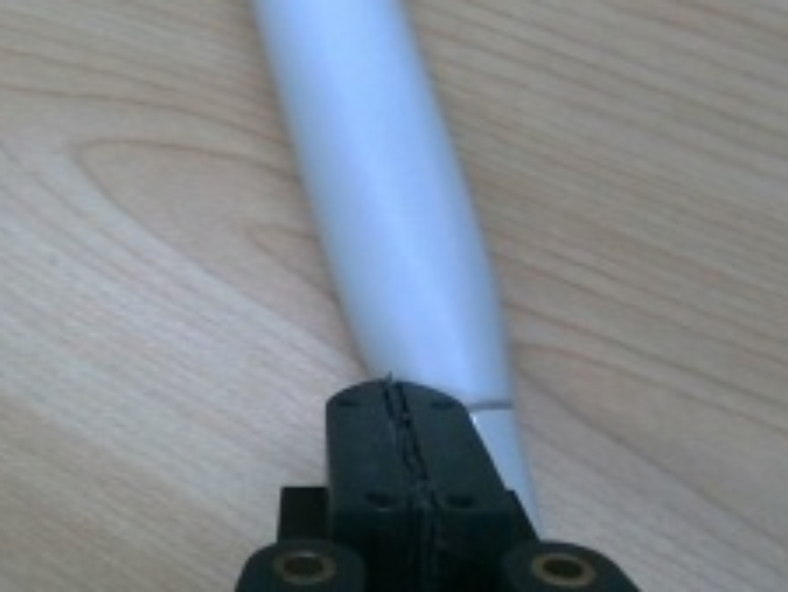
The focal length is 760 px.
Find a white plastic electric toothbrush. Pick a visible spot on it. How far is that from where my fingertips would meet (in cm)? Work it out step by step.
Where the fingertips would meet: at (384, 439), depth ~ 11.2 cm
White plastic electric toothbrush: at (372, 148), depth ~ 12.3 cm
Forward = object depth - fingertip depth = 12.3 - 11.2 = 1.1 cm
Right of the fingertips ~ -0.1 cm
Down from the fingertips ~ -4.6 cm
Straight-line distance = sqrt(forward**2 + right**2 + down**2) = sqrt(1.1**2 + (-0.1)**2 + (-4.6)**2) = 4.7 cm
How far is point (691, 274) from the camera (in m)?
0.127
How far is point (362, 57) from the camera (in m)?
0.124
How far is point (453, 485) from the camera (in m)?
0.079
